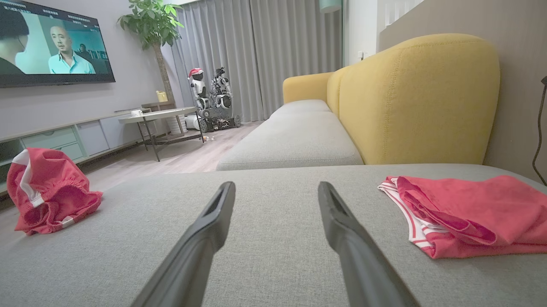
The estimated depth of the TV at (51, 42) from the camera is 1.901 m.
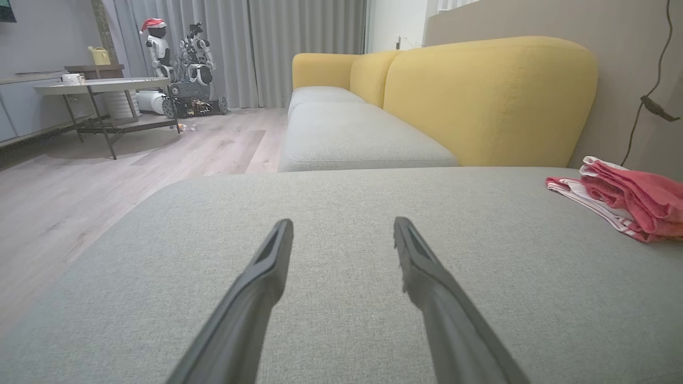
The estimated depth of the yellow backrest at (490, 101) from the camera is 0.738 m.
